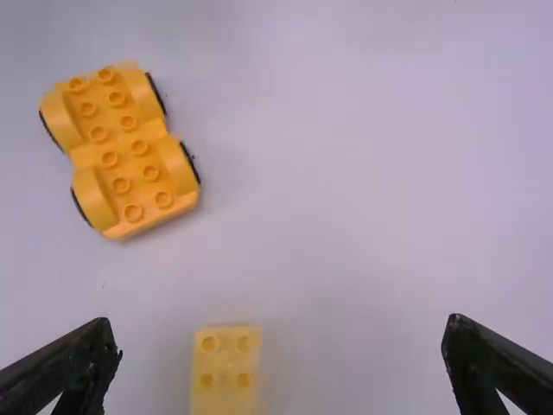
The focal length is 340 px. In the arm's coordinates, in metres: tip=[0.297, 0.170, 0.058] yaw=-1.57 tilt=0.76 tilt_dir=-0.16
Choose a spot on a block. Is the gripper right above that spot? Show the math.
Block: pixel (225, 367)
Where the gripper would land: (256, 325)
Offset right in the picture ≈ -0.016 m
Offset up in the picture ≈ -0.018 m
Picture right, in the arm's axes = (cos(yaw), sin(yaw)) = (cos(-1.57), sin(-1.57)) = (0.001, -1.000)
Picture up, in the arm's axes = (-sin(yaw), cos(yaw)) = (1.000, 0.001)
Move = offset right × picture right + offset up × picture up = -0.016 × (0.001, -1.000) + (-0.018) × (1.000, 0.001) = (-0.018, 0.016) m
Target = tip + move = (0.297, 0.170) + (-0.018, 0.016) = (0.279, 0.186) m
Length of the move = √((-0.018)² + 0.016²) = 0.024 m
Lined up (within 0.02 m)? 0.024 ≥ 0.02, so no
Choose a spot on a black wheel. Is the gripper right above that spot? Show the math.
Black wheel: pixel (149, 75)
Where the gripper would land: (256, 325)
Offset right in the picture ≈ -0.065 m
Offset up in the picture ≈ 0.137 m
Picture right, in the arm's axes = (cos(yaw), sin(yaw)) = (cos(-1.57), sin(-1.57)) = (0.001, -1.000)
Picture up, in the arm's axes = (-sin(yaw), cos(yaw)) = (1.000, 0.001)
Move = offset right × picture right + offset up × picture up = -0.065 × (0.001, -1.000) + 0.137 × (1.000, 0.001) = (0.137, 0.065) m
Target = tip + move = (0.297, 0.170) + (0.137, 0.065) = (0.434, 0.235) m
Length of the move = √(0.137² + 0.065²) = 0.152 m
Lined up (within 0.02 m)? 0.152 ≥ 0.02, so no
